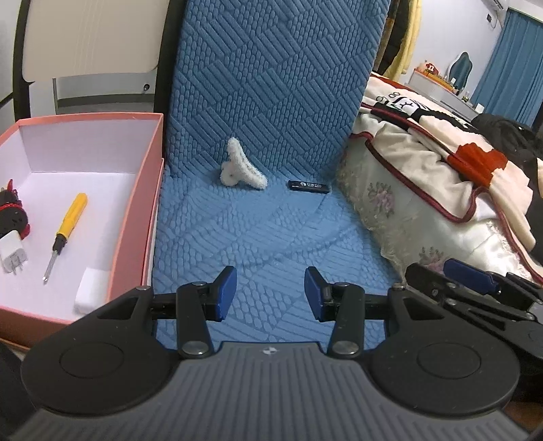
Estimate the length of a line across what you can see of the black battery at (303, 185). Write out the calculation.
Real span ≈ 9.2 cm
Edge pixels: (286, 184), (330, 189)
Span in the image = √((330 − 286)² + (189 − 184)²) = 44 px
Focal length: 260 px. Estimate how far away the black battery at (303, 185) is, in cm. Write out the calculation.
Distance = focal length × real span ÷ span in the image = 260 × 9.2 ÷ 44 = 54.4 cm
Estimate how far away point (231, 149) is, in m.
0.40
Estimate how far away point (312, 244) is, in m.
0.39
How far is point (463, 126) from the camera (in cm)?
74.5
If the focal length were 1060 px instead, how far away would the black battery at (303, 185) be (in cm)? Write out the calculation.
Distance = focal length × real span ÷ span in the image = 1060 × 9.2 ÷ 44 = 221.6 cm
